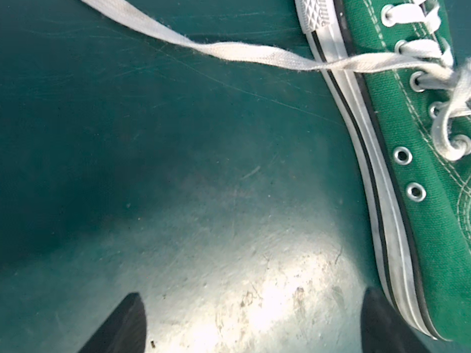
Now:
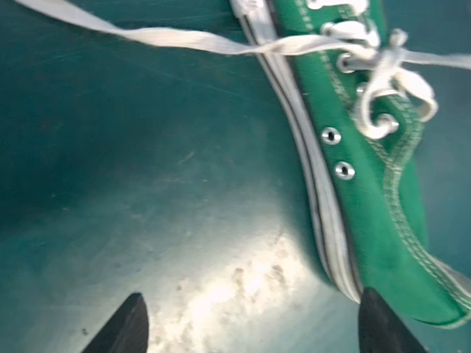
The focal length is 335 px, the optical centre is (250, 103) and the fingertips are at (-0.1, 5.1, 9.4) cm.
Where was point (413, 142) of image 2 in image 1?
out of view
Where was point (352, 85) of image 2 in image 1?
[423, 104]
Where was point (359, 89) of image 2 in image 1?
[432, 109]
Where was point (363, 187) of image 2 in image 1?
[436, 210]
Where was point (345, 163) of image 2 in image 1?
[417, 184]
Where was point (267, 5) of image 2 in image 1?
[339, 22]
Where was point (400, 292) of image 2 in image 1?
out of view
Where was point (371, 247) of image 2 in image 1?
[442, 273]
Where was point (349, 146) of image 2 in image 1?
[422, 167]
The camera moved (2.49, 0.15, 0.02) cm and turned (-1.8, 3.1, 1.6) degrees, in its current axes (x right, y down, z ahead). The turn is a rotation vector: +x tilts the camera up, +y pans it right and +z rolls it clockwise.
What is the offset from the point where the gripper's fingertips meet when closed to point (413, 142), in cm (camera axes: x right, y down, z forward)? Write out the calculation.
Match in image 1: out of view, so can't triangulate
Depth by eye ≈ 15.8 cm
Right of the camera = (x - centre x) × depth / focal length = (413 - 250) × 15.8 / 335 = 7.7 cm
Down from the camera = (y - centre y) × depth / focal length = (142 - 103) × 15.8 / 335 = 1.8 cm
Offset = (right, down, depth) - fingertips = (7.7, 1.8, 15.8) - (-0.1, 5.1, 9.4) = (7.8, -3.3, 6.4) cm
Between the fingers? no
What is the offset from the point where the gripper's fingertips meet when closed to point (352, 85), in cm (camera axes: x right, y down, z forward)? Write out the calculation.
Match in image 1: (423, 104)
Lens distortion: small
Without the rotation = (423, 104) rotated by (1.8, -3.1, -1.6) degrees = (401, 89)
Disparity in x = 401 - 352 = 49 px
Pixels from centre = 401 - 250 = 151 px
Depth = (focal length × move right - pixels from centre × move ahead) / disparity = (335 × 2.49 - 151 × 0.02) / 49 = (834.15 - 3.02) / 49 = 831.13 / 49 = 17.0 cm
Right of the camera = (x - centre x) × depth / focal length = (352 - 250) × 17.0 / 335 = 5.2 cm
Down from the camera = (y - centre y) × depth / focal length = (85 - 103) × 17.0 / 335 = -0.9 cm
Offset = (right, down, depth) - fingertips = (5.2, -0.9, 17.0) - (-0.1, 5.1, 9.4) = (5.3, -6.0, 7.6) cm
Between the fingers? no
